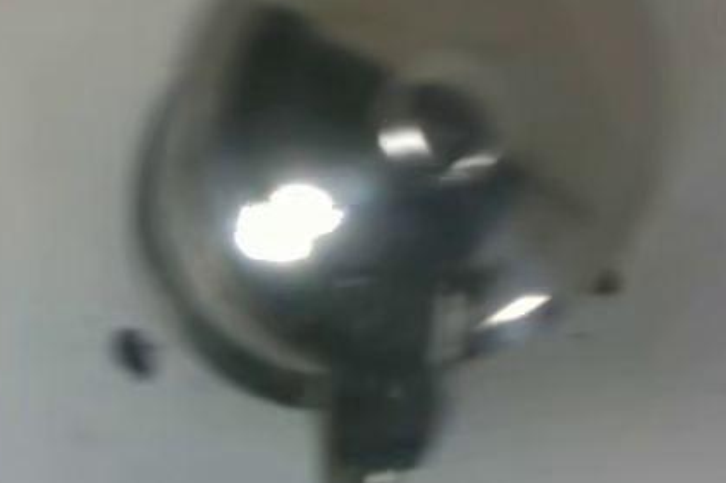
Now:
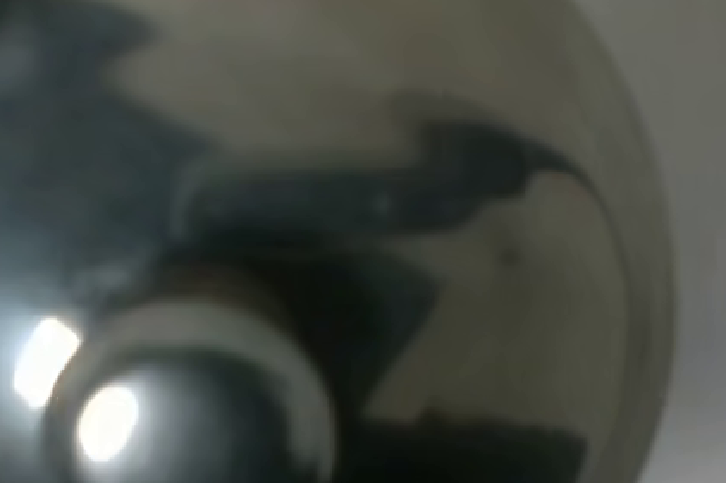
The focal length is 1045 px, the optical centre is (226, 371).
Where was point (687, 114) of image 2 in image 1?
[678, 125]
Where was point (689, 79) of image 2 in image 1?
[677, 102]
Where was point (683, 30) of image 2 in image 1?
[672, 69]
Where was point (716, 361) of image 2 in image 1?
[709, 300]
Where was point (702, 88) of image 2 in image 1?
[687, 108]
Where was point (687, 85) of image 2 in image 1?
[676, 106]
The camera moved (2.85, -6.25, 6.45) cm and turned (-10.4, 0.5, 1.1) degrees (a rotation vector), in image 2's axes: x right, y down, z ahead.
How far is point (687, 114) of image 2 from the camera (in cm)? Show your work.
Match in image 1: (678, 125)
Lens distortion: small
Without the rotation = (678, 125) rotated by (10.4, -0.5, -1.1) degrees = (688, -94)
Shift in y = -94 − 114 = -208 px
Pixels from centre = -94 − 371 = -465 px
Depth = (focal length × move down − pixels from centre × move ahead) ÷ shift = (1045 × (-6.25) − (-465) × 6.45) ÷ (-208) = (-6531.25 − (-2999.25)) ÷ (-208) = -3532 ÷ (-208) = 17.0 cm
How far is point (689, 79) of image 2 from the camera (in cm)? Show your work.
Match in image 1: (677, 102)
Lens distortion: small
Without the rotation = (677, 102) rotated by (10.4, -0.5, -1.1) degrees = (689, -121)
Shift in y = -121 − 79 = -200 px
Pixels from centre = -121 − 371 = -492 px
Depth = (focal length × move down − pixels from centre × move ahead) ÷ shift = (1045 × (-6.25) − (-492) × 6.45) ÷ (-200) = (-6531.25 − (-3173.4)) ÷ (-200) = -3357.85 ÷ (-200) = 16.8 cm
